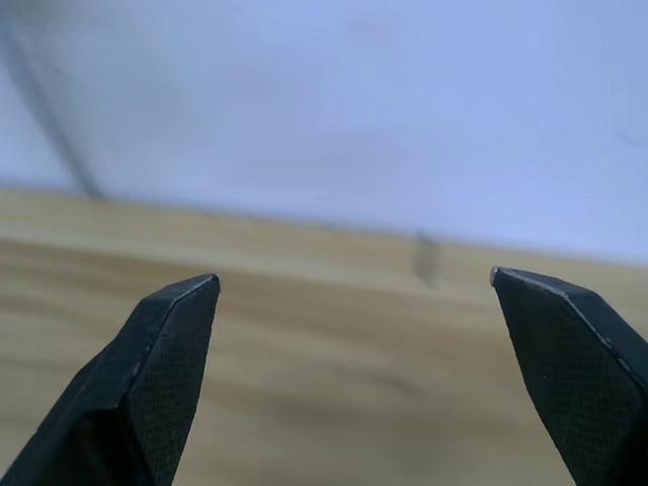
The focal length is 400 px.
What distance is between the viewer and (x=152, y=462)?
63mm

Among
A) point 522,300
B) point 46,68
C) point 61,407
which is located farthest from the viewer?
point 46,68

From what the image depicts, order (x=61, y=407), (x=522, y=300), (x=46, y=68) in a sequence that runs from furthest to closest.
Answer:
(x=46, y=68) → (x=522, y=300) → (x=61, y=407)

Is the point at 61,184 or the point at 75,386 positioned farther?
the point at 61,184

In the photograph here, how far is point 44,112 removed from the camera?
34.0 centimetres

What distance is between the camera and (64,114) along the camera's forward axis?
1.107ft

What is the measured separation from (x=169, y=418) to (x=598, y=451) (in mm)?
73

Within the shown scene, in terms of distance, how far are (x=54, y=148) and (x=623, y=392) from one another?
1.447 ft

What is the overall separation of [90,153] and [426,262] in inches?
12.56

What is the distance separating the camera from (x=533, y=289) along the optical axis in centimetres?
8.5

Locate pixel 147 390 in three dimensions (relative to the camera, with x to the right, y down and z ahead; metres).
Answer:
(-0.028, 0.023, 0.062)

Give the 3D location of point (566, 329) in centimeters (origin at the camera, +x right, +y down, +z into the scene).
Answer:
(4.5, 1.6, 7.2)

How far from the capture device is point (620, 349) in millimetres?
62

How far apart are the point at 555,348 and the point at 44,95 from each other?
0.40m

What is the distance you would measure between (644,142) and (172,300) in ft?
1.06

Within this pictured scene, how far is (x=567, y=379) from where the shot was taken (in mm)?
71

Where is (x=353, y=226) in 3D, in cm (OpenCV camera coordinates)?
(2.6, -1.4, 35.5)

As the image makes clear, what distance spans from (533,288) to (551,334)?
0.01 m

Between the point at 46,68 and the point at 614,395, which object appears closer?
the point at 614,395

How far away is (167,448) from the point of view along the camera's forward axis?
0.07 metres

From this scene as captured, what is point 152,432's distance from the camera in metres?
0.06

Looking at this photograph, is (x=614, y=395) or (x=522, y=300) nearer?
(x=614, y=395)

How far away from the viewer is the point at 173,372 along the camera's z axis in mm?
71
